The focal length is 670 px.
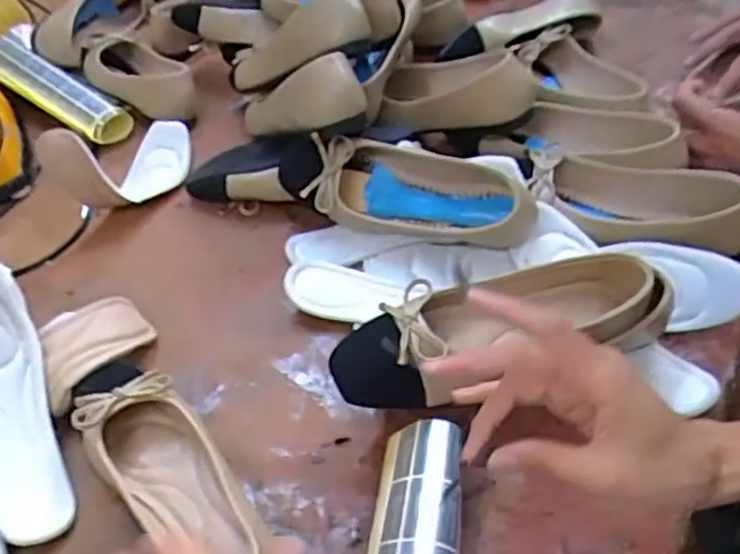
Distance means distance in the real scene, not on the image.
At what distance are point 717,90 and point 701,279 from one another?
27.1cm

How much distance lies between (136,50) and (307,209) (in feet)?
1.295

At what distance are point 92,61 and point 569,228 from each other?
0.637 metres

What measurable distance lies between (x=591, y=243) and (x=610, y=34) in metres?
0.411

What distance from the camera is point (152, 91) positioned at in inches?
31.41

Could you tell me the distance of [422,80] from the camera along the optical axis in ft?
2.472

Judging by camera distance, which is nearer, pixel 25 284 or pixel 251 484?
pixel 251 484

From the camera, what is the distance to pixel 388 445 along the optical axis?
48.9 cm

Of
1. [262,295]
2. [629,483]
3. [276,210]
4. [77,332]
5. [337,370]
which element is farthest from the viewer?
[276,210]

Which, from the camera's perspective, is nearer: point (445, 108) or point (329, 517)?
point (329, 517)

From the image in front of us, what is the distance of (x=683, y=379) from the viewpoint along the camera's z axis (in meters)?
0.523

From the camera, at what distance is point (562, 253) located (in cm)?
60.1

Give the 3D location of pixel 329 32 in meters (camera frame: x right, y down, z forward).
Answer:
(-0.040, -0.241, 0.663)

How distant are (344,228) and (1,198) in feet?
1.325

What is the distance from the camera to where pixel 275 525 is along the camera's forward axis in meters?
0.485

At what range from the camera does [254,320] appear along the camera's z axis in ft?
1.972

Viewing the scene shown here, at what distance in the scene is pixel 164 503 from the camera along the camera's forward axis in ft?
1.604

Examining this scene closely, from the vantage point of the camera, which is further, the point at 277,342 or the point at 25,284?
the point at 25,284

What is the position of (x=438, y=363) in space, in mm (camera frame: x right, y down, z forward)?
(36, 46, 355)

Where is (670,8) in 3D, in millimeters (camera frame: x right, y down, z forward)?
(399, -356, 895)

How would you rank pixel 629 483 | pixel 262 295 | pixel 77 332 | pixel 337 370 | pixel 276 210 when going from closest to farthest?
1. pixel 629 483
2. pixel 337 370
3. pixel 77 332
4. pixel 262 295
5. pixel 276 210

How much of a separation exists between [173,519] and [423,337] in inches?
8.67

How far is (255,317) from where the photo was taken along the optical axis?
603 millimetres
